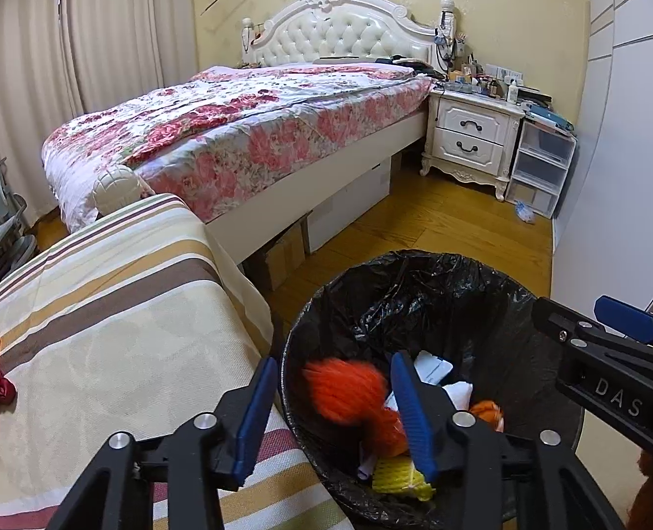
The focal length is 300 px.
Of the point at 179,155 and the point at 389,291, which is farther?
the point at 179,155

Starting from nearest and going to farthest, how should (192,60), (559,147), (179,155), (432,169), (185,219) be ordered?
(185,219) → (179,155) → (559,147) → (432,169) → (192,60)

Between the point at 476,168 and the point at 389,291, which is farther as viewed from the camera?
the point at 476,168

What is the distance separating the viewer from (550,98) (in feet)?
4.00

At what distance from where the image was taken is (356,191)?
126.4 cm

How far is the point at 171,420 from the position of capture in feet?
0.40

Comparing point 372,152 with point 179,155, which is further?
point 372,152

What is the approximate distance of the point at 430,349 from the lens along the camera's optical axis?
12.45 inches

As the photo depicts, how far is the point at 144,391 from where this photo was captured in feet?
0.43

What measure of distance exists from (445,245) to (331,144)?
2.092 feet

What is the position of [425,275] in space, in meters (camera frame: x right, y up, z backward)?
(0.103, -0.010, -0.304)

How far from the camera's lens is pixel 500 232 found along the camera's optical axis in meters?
1.27

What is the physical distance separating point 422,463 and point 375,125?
122.3 cm

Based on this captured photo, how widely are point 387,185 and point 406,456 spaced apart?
140.4 centimetres

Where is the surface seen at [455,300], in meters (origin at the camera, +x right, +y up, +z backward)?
(0.137, -0.036, -0.300)

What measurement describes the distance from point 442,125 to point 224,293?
1.65 meters

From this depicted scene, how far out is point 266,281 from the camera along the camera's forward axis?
0.99m

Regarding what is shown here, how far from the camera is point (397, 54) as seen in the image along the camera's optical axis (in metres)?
1.63

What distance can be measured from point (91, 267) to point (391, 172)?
1615 millimetres

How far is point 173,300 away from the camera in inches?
7.26

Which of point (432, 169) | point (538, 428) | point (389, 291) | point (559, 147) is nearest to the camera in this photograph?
point (538, 428)

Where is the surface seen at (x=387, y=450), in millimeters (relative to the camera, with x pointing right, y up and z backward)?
(53, -163, -227)

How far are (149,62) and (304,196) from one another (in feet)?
8.27
